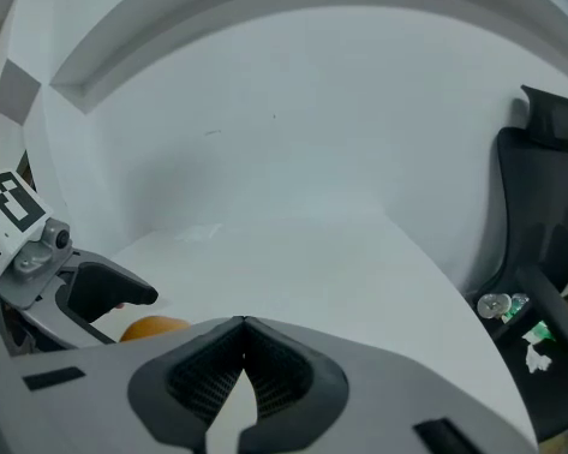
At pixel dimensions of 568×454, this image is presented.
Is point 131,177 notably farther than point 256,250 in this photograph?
Yes

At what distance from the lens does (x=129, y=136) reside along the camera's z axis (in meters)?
0.44

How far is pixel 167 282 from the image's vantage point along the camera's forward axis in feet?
0.97

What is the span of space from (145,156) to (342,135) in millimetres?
602

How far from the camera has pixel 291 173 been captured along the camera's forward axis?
0.47 meters

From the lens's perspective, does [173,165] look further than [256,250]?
Yes

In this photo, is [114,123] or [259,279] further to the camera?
[114,123]

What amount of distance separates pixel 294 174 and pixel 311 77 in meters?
0.25

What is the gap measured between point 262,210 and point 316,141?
237 mm

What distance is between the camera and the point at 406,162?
0.43 m

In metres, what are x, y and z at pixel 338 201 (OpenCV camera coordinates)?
(0.145, -0.068, 0.485)

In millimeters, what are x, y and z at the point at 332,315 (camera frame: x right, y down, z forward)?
(64, 112, 222)

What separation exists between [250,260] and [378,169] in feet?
1.27

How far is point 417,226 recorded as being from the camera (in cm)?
48.9

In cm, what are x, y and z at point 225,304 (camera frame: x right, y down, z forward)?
(-8.5, 11.7, 24.9)

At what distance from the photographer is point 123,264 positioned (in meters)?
0.36

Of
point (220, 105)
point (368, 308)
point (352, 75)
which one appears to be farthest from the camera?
point (220, 105)

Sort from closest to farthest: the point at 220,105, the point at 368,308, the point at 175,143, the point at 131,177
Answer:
the point at 368,308
the point at 220,105
the point at 175,143
the point at 131,177

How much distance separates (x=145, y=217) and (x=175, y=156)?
0.29 metres

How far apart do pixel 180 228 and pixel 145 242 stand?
0.13 metres

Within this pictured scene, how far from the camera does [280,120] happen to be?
0.41 metres

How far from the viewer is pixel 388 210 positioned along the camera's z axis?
481 mm

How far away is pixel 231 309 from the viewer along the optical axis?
0.787 ft
